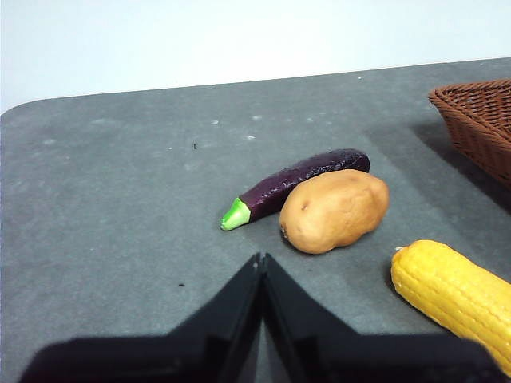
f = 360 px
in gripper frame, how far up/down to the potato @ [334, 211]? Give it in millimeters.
Down 38 mm.

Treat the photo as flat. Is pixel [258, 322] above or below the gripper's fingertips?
Below.

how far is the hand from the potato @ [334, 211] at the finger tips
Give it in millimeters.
About 153 mm.

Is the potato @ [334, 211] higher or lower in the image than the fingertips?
Higher.

